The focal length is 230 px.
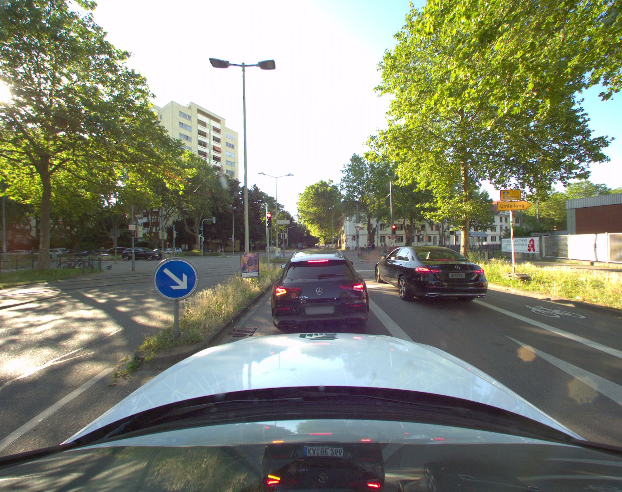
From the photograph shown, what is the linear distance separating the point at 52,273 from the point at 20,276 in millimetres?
1162

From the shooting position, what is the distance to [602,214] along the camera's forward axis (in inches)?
743

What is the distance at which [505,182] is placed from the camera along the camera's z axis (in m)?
17.6

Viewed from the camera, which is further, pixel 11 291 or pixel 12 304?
pixel 11 291

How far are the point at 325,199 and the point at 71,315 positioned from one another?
58222 mm

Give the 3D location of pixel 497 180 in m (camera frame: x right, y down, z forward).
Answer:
(14.17, -4.90, 18.09)

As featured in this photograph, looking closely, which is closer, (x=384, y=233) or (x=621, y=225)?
(x=621, y=225)

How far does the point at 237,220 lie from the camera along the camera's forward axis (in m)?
58.5

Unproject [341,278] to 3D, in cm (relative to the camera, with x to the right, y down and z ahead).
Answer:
(43, 55, 383)

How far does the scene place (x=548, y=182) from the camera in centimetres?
1375

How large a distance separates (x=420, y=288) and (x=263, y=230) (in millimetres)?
59055

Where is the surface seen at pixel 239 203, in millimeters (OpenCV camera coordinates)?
(-19769, -10596, 60409)

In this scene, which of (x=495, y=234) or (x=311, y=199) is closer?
(x=311, y=199)

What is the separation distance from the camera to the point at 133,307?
6295mm

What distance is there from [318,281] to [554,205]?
83.4 metres

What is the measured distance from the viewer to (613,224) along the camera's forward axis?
1838cm

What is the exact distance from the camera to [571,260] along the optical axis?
1466 cm

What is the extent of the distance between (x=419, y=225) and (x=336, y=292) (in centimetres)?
5011

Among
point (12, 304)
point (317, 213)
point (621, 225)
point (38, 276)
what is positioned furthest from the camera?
point (317, 213)

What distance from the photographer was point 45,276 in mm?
12644

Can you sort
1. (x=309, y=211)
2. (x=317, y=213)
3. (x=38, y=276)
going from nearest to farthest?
(x=38, y=276)
(x=309, y=211)
(x=317, y=213)

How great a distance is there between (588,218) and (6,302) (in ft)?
114

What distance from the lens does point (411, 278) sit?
18.8 ft
